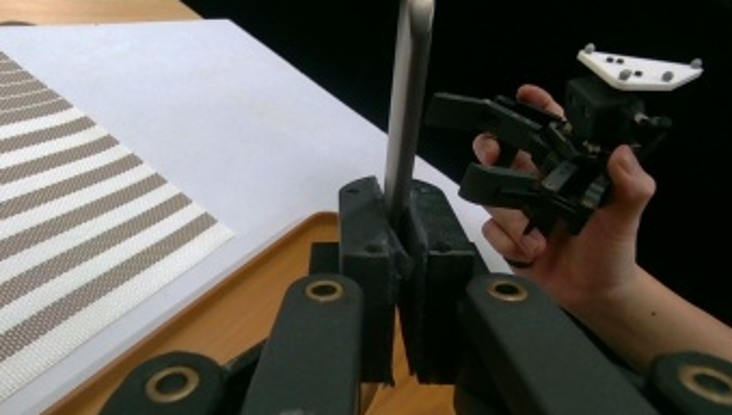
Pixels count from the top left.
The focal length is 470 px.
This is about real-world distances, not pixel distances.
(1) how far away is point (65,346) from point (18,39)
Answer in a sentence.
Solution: My estimate is 11.1 inches.
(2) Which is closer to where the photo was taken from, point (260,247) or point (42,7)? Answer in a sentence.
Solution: I'd say point (260,247).
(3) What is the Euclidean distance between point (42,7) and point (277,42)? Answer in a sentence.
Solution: The distance is about 32.9 inches.
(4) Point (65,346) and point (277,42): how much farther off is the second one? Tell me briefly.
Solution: About 40.6 inches.
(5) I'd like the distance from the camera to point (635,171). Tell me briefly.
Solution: Close to 11.1 inches.
